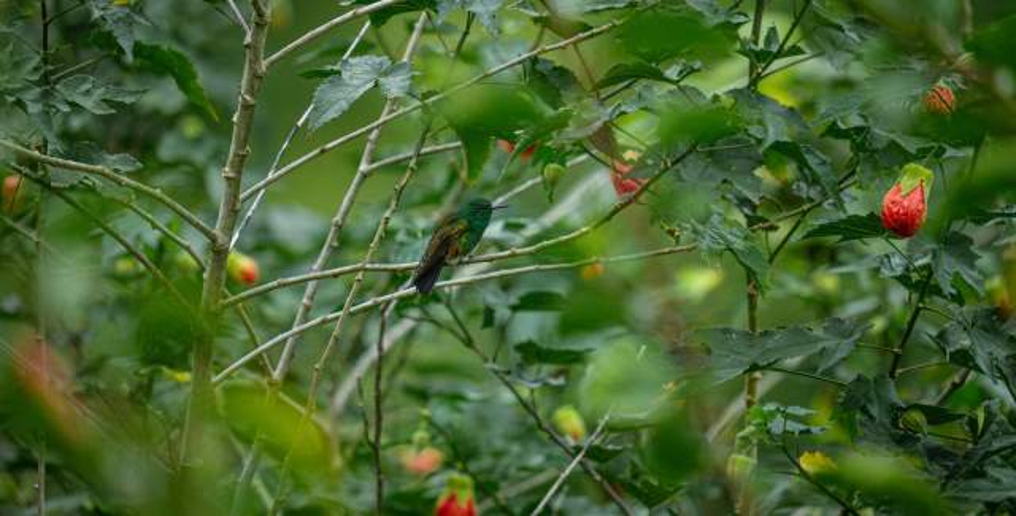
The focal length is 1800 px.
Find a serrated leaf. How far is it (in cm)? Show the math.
Location: (346, 88)
Edge pixels: (308, 121), (383, 56)
Span in the image = sqrt((383 - 308)**2 + (121 - 56)**2) = 99 px
Real span ~ 6.9 cm
Depth = focal length * real span / span in the image = 1800 * 6.9 / 99 = 125.5 cm
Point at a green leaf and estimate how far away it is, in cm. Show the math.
Location: (778, 346)
Edge pixels: (710, 353), (862, 335)
Span in the image = sqrt((862 - 710)**2 + (353 - 335)**2) = 153 px
Real span ~ 10.9 cm
Depth = focal length * real span / span in the image = 1800 * 10.9 / 153 = 128.2 cm
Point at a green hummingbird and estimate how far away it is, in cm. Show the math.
Location: (453, 242)
Edge pixels: (415, 284), (488, 200)
Span in the image = sqrt((488 - 415)**2 + (284 - 200)**2) = 111 px
Real span ~ 8.7 cm
Depth = focal length * real span / span in the image = 1800 * 8.7 / 111 = 141.1 cm
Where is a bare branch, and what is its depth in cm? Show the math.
Location: (446, 283)
Edge pixels: (218, 378), (694, 245)
Span in the image = sqrt((694 - 218)**2 + (378 - 245)**2) = 494 px
Real span ~ 35.6 cm
Depth = focal length * real span / span in the image = 1800 * 35.6 / 494 = 129.7 cm
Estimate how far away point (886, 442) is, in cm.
127.0
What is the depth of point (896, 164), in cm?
133.4
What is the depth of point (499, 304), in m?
1.639
